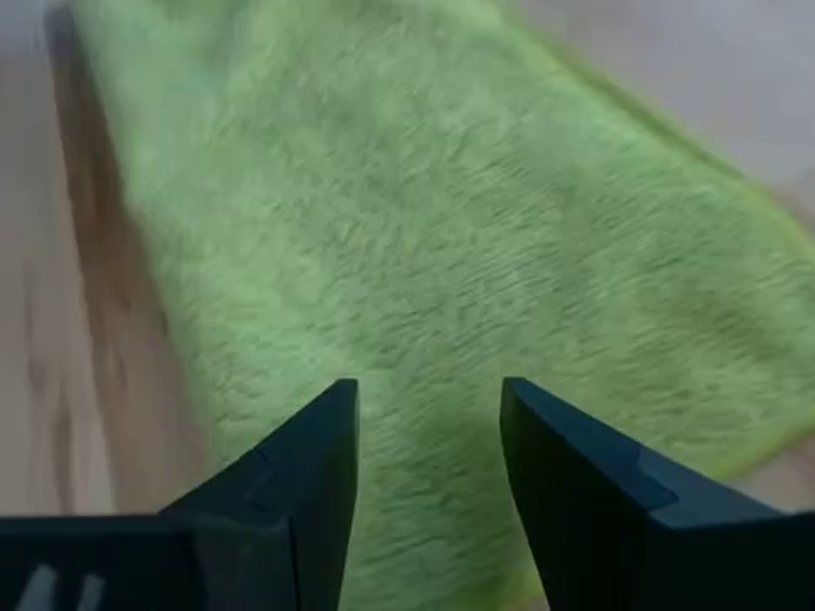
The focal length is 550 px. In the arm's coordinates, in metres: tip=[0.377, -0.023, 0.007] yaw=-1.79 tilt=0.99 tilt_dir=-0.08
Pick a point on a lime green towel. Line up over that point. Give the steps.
Lime green towel: at (433, 226)
Spot straight below the gripper: (445, 432)
Error right in the image ≈ 0.000 m
Error up in the image ≈ 0.059 m
Image right, in the arm's axes = (cos(yaw), sin(yaw)) = (cos(-1.79), sin(-1.79)) = (-0.217, -0.976)
Image up, in the arm's axes = (-sin(yaw), cos(yaw)) = (0.976, -0.217)
Move = error right × image right + error up × image up = 0.000 × (-0.217, -0.976) + 0.059 × (0.976, -0.217) = (0.058, -0.013) m
Target = tip + move = (0.377, -0.023) + (0.058, -0.013) = (0.435, -0.036) m
Length of the move = √(0.058² + (-0.013)²) = 0.059 m
Lined up before moving (within 0.02 m)? 0.059 ≥ 0.02, so no
